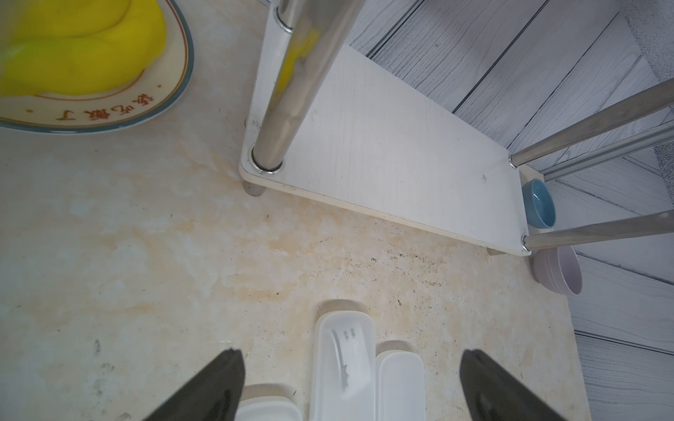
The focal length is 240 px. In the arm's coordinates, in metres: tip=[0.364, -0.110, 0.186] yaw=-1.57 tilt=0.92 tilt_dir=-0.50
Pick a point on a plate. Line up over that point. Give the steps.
Plate: at (110, 116)
Going straight down, the gripper lands at: (255, 325)
Error right in the picture ≈ -0.137 m
Error up in the picture ≈ 0.160 m
Picture right, in the arm's axes = (cos(yaw), sin(yaw)) = (cos(-1.57), sin(-1.57)) = (0.001, -1.000)
Picture up, in the arm's axes = (-sin(yaw), cos(yaw)) = (1.000, 0.001)
Move = error right * picture right + error up * picture up = -0.137 * (0.001, -1.000) + 0.160 * (1.000, 0.001) = (0.160, 0.137) m
New position = tip + move = (0.364, -0.110) + (0.160, 0.137) = (0.524, 0.027) m
Length of the move = sqrt(0.160^2 + 0.137^2) = 0.211 m
Already lined up (within 0.02 m)? 0.211 >= 0.02, so no
